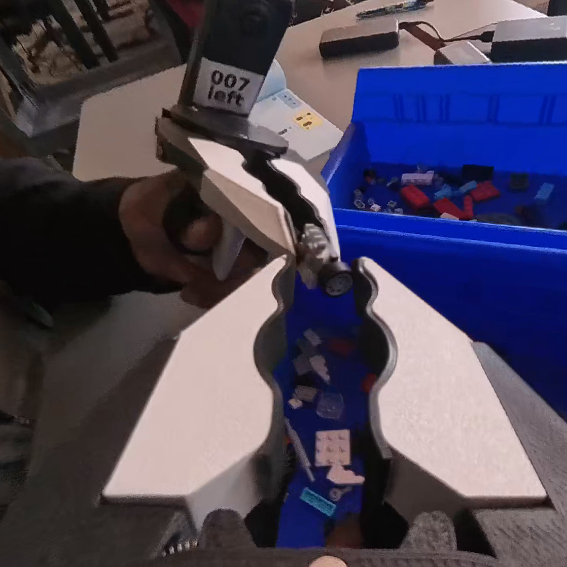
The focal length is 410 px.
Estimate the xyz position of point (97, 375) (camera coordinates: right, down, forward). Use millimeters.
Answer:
(-164, 84, 387)

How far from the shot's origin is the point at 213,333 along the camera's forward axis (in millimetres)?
99

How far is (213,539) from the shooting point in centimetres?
5.7

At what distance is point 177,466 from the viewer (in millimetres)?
69

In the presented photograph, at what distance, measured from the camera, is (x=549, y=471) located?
0.062 metres

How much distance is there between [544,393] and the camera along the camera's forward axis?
0.855 ft

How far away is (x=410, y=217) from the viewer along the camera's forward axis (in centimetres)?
26.1

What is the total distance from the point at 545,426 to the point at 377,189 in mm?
401

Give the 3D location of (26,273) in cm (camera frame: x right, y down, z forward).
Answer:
(-22.8, -0.8, 40.1)

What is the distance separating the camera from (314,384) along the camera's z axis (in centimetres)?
31.4

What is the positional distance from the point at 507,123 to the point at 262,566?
1.440 ft

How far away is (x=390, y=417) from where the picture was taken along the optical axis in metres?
0.074

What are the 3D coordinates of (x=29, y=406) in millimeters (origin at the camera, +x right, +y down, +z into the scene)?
(-230, 115, 403)

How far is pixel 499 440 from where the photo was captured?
0.224 feet
